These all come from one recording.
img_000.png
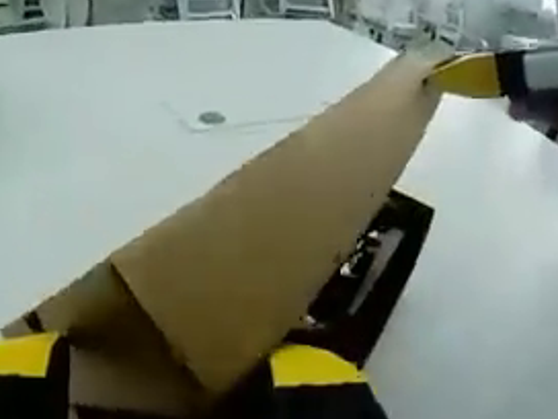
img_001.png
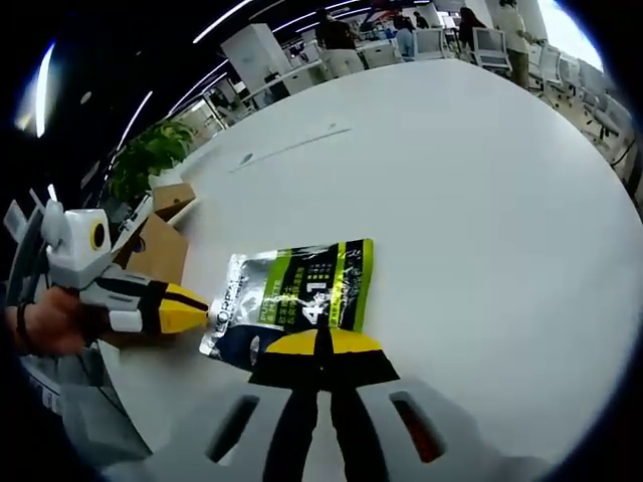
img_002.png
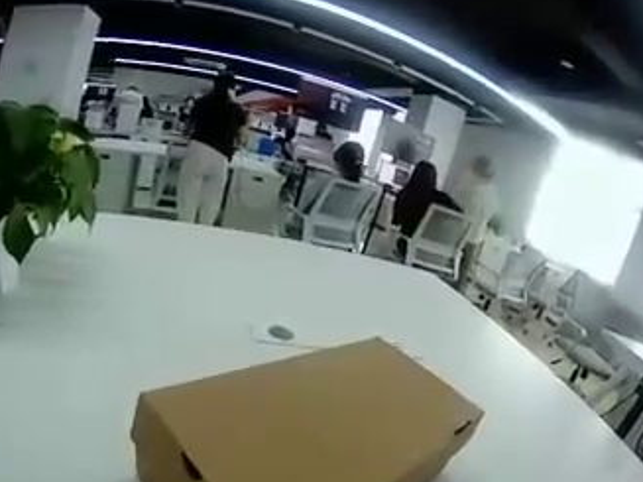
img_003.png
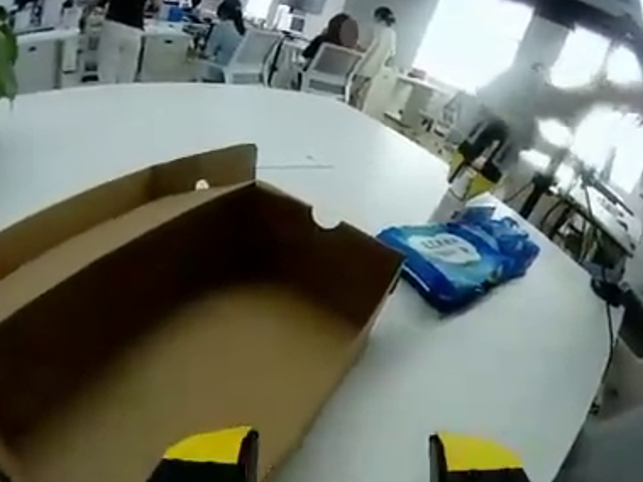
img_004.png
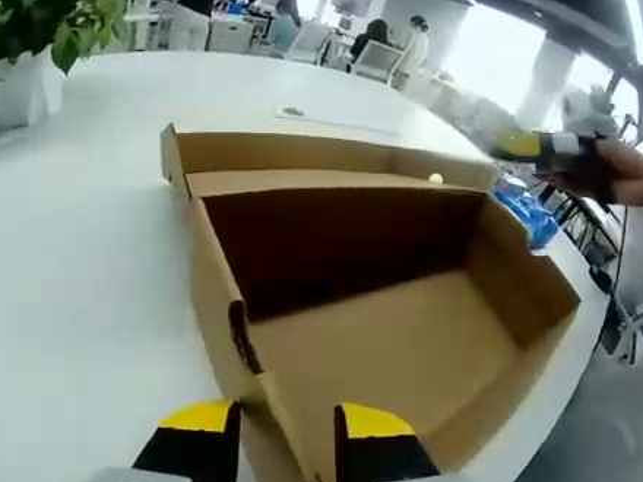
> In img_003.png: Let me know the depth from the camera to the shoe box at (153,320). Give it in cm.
25.9
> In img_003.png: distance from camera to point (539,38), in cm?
324.1
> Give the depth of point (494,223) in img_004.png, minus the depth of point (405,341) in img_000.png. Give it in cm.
-7.9
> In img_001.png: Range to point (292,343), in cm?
9.0
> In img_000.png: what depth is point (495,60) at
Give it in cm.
22.7
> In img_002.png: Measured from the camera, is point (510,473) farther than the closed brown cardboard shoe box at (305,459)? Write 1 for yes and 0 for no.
1
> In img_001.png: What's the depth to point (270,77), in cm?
383.1
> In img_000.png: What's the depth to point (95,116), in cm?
56.8
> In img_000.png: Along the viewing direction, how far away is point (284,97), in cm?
71.6
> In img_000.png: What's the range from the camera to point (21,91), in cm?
59.5
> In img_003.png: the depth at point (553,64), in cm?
321.3
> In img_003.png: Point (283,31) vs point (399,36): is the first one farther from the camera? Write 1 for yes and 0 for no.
0
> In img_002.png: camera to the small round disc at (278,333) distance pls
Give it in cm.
60.5
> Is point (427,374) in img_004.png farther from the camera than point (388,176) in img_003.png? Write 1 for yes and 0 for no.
0
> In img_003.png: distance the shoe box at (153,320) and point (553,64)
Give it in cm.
467.5
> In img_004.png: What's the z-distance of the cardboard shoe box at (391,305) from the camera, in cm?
23.1
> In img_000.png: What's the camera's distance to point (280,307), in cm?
11.1
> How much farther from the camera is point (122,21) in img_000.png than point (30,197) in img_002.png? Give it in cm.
223.4
